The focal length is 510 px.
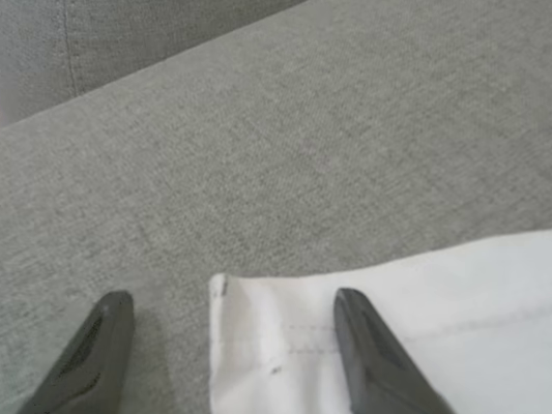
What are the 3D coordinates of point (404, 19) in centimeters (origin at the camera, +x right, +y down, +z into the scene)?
(3.8, -5.5, 16.0)

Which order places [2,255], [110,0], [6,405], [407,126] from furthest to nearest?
[110,0], [407,126], [2,255], [6,405]

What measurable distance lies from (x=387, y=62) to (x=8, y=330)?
11.8 cm

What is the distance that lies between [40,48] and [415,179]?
0.221 metres

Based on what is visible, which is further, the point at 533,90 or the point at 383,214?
the point at 533,90

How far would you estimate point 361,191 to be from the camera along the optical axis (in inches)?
4.72

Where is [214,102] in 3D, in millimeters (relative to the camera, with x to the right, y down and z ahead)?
(-17, -28, 140)

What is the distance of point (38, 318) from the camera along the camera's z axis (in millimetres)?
101

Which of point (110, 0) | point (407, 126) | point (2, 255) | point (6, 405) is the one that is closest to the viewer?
point (6, 405)

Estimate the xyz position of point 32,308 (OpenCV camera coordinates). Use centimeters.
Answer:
(-5.2, 2.2, 10.3)

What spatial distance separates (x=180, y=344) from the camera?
9.6cm

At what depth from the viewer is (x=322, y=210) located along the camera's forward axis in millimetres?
117

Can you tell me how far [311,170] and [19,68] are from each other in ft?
0.720

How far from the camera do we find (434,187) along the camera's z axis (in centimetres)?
12.0

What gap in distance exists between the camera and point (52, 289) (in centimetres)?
10.5

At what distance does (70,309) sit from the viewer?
102 millimetres

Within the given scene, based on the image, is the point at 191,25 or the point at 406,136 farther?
the point at 191,25

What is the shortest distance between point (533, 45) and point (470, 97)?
30mm

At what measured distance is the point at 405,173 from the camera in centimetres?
12.3

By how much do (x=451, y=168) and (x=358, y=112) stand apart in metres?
0.028

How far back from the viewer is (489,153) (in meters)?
0.126

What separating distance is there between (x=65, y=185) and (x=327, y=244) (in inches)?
2.58
